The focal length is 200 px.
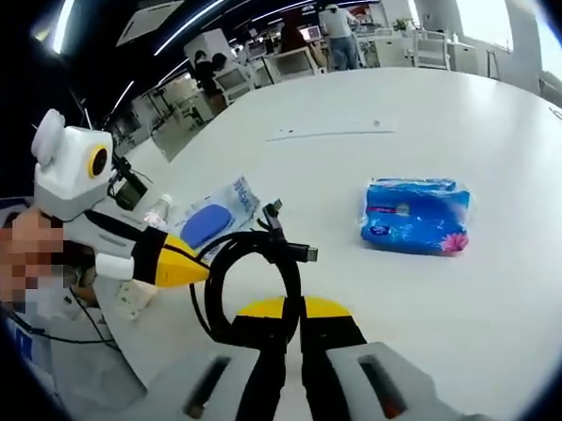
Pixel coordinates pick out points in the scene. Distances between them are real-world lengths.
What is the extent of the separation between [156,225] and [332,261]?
1.126 feet

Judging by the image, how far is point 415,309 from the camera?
141mm

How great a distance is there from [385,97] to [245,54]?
3518 mm

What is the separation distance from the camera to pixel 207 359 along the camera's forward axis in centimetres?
5.0

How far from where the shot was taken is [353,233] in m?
0.224

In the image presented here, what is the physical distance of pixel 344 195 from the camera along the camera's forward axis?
265 mm

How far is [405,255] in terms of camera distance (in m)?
0.178

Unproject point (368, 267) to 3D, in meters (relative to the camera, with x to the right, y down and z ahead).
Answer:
(0.091, 0.060, 0.190)

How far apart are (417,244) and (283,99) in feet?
2.198

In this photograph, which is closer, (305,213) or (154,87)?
(305,213)

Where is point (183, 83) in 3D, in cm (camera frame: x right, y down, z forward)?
(-247.9, -315.4, 378.8)

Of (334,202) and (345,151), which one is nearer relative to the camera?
(334,202)

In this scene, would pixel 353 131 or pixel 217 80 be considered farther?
pixel 217 80

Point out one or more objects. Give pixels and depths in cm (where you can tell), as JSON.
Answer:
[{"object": "cable", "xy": [211, 290]}, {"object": "long white power strip", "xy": [330, 133], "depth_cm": 38.1}, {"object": "blue tissue pack", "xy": [416, 216], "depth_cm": 19.1}, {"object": "standing person", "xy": [340, 29]}, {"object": "water bottle", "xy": [152, 213]}]

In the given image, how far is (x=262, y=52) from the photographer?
259.1cm

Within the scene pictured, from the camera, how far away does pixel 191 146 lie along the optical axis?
2.271 ft

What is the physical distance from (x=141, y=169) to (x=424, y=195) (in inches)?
85.07

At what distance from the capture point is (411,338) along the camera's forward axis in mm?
124
